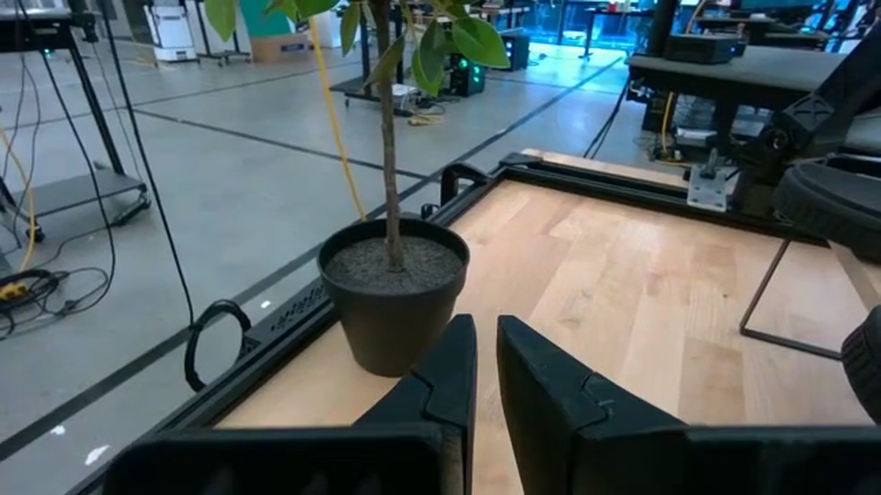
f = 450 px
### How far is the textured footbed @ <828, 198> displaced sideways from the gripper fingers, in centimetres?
right 22.4 cm

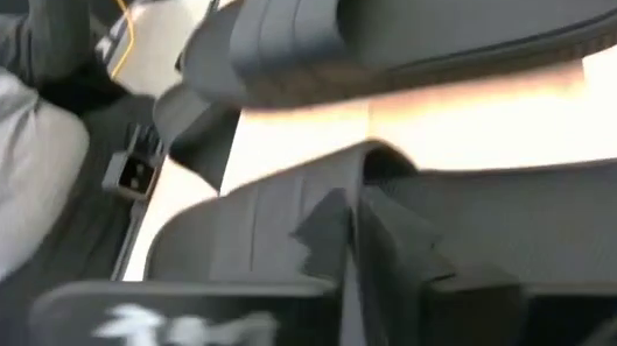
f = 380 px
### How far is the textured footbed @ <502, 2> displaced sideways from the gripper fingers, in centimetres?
right 7.7 cm

